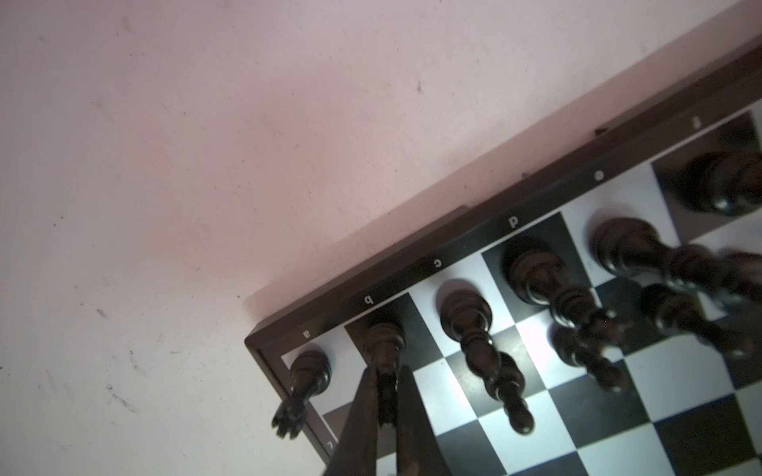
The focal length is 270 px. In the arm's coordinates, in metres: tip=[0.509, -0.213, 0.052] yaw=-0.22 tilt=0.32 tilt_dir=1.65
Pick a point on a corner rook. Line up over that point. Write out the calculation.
Corner rook: at (308, 371)
Spot straight below the gripper: (387, 332)
Error right in the image ≈ -0.032 m
Error up in the image ≈ -0.005 m
Image right, in the arm's axes = (cos(yaw), sin(yaw)) = (cos(-0.22), sin(-0.22)) = (0.976, -0.218)
Image up, in the arm's axes = (-sin(yaw), cos(yaw)) = (0.218, 0.976)
Move = error right × image right + error up × image up = -0.032 × (0.976, -0.218) + (-0.005) × (0.218, 0.976) = (-0.032, 0.002) m
New position = tip + move = (0.509, -0.213) + (-0.032, 0.002) = (0.477, -0.211) m
Distance to move = √((-0.032)² + 0.002²) = 0.032 m
Lined up already (within 0.02 m)? 0.032 ≥ 0.02, so no
